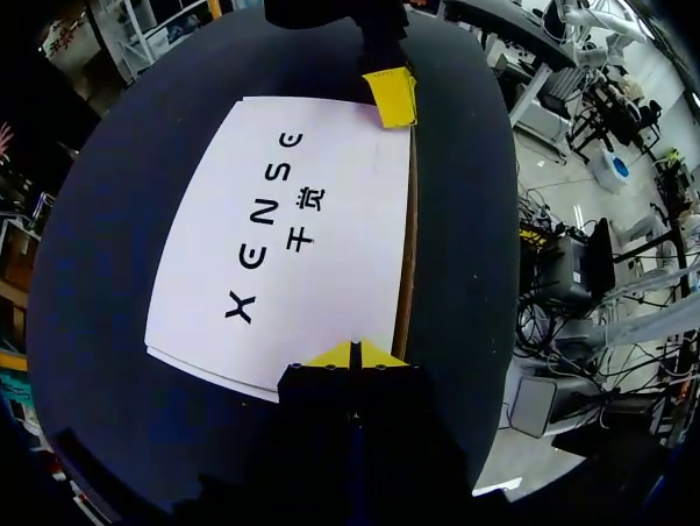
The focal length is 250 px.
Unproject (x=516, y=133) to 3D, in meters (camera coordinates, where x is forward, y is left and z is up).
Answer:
(1.226, -1.147, 0.882)

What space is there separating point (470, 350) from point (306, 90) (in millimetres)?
280

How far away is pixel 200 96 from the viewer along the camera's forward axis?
0.211m

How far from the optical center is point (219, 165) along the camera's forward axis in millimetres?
143

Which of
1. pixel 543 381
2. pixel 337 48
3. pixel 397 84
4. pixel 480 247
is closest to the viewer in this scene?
pixel 397 84

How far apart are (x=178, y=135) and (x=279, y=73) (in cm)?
13.7

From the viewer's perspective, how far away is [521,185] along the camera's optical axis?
3.644 feet

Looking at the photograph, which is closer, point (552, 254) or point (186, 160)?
point (186, 160)

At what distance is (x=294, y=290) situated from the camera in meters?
0.124

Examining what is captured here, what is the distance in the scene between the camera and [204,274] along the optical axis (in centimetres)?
12.4

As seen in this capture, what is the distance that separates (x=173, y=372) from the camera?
13.3cm

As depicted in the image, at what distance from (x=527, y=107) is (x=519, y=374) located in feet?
4.893

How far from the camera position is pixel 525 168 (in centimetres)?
115.3

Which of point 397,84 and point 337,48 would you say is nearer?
point 397,84

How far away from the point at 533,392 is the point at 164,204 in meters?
1.092

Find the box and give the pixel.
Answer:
(295, 229)

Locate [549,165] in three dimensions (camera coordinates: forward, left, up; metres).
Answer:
(1.181, -1.378, 0.657)

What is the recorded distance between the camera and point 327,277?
12.6cm
